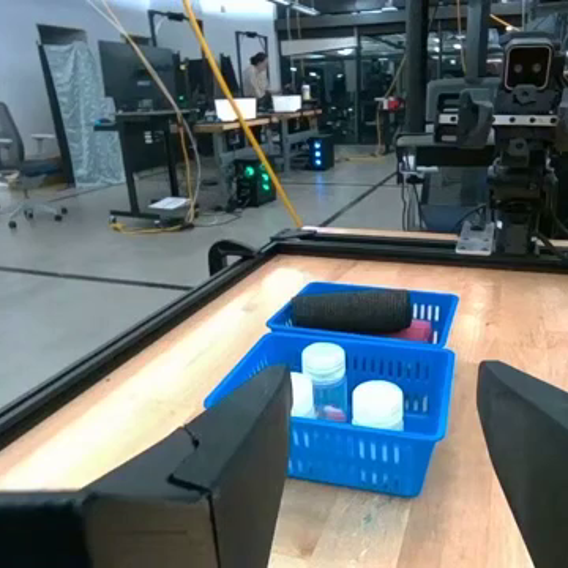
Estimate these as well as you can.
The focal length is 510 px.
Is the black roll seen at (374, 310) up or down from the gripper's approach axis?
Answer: down
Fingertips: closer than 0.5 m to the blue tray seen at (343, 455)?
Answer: yes
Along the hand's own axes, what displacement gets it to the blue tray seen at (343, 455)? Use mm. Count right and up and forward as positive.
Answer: -8, -151, 168
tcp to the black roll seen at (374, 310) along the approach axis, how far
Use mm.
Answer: 313
